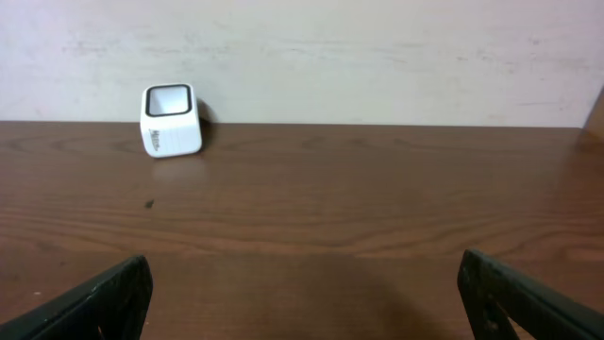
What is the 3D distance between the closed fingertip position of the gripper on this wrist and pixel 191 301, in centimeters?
21.9

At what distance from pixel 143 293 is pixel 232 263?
0.228m

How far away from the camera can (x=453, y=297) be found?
0.279 m

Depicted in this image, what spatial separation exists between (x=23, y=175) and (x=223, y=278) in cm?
38.2

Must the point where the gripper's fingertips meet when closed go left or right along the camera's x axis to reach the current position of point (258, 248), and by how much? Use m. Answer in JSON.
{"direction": "left", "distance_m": 0.044}

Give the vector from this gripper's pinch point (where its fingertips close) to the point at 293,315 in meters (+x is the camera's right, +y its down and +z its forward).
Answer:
(-0.005, 0.092, 0.168)

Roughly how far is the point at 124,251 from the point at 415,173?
0.395 metres

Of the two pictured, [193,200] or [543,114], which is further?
[543,114]

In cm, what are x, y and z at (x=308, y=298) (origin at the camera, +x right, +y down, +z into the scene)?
(0.8, 11.8, 27.6)

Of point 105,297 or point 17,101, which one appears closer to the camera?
point 105,297

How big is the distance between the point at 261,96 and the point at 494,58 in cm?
42.7

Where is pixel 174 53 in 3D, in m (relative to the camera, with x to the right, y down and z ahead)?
(-0.225, -0.207, 0.548)

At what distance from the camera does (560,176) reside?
45.8 centimetres

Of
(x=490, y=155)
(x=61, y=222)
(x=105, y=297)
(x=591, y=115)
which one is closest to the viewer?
(x=105, y=297)

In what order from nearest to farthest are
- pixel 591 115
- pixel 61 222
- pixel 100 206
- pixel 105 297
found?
pixel 105 297
pixel 61 222
pixel 100 206
pixel 591 115

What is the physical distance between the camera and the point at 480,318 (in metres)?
0.085

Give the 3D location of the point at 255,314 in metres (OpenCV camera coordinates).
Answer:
(-0.038, 0.126, 0.263)

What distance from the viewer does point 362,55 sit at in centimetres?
54.4

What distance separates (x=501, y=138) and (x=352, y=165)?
0.312m

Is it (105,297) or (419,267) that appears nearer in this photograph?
(105,297)

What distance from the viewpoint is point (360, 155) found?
1.670 ft

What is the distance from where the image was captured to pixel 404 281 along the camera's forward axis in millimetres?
293

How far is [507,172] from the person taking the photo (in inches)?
18.32

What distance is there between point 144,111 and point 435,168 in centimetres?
46.1

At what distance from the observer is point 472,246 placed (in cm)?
33.3

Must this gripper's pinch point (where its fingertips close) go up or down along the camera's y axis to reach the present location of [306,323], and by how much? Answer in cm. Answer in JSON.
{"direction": "down", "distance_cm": 9.5}

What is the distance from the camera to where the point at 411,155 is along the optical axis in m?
0.510
